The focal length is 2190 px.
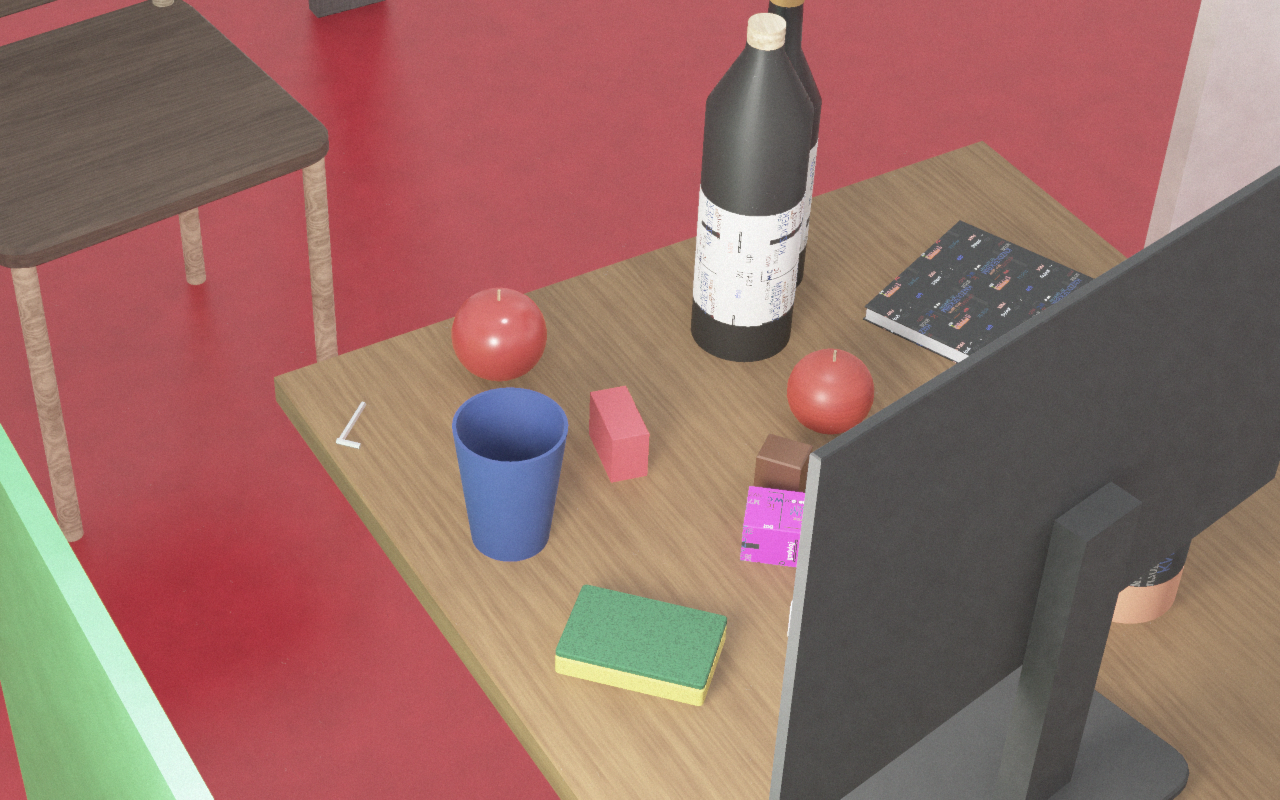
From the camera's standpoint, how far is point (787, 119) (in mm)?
1746

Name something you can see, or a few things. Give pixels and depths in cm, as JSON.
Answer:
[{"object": "block", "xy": [782, 464], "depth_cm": 172.7}]

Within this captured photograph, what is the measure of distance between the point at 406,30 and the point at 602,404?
81.80 inches

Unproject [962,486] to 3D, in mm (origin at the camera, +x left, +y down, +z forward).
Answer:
(-183, 49, 1242)

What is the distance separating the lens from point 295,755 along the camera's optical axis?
252.1 cm

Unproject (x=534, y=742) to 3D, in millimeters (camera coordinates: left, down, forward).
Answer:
(76, 246, 1573)

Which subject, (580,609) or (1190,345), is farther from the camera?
(580,609)

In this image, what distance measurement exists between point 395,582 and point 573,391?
0.942m

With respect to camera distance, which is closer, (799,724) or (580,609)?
(799,724)

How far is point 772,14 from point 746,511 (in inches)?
15.50

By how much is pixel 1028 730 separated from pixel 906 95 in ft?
7.503

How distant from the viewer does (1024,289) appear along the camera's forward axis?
1964 millimetres

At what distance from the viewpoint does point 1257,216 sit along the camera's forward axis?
4.363 feet

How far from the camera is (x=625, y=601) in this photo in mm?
1640

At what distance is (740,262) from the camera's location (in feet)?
5.991

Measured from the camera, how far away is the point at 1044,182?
345.0 cm

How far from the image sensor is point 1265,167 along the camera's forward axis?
294.3cm

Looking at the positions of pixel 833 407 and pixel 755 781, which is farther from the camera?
pixel 833 407
